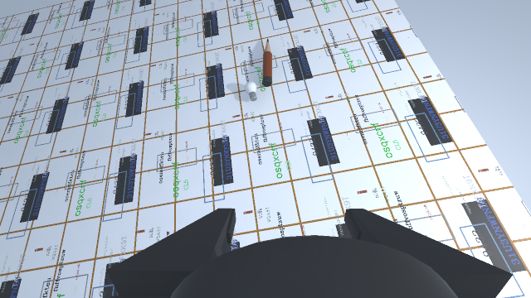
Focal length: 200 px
The planar move that aligns the end effector with pixel (198, 38) is 16.3 centimetres to the left and 11.5 centimetres up.
To center the marker on the tool axis, the gripper moves 1.6 centimetres to the left and 6.3 centimetres up.
The approach depth from the fingertips to the bulb is about 26.6 centimetres.
Measured from the fingertips, pixel (406, 39) is 41.9 centimetres away.
The camera sees the marker at a depth of 35.4 centimetres.
The approach-axis offset between the TCP and pixel (198, 38) is 40.0 centimetres.
The up/down offset of the bulb from the tool axis, in the end effector's frame, is 2.6 centimetres up.
To line up with the bulb, the gripper must shift left.
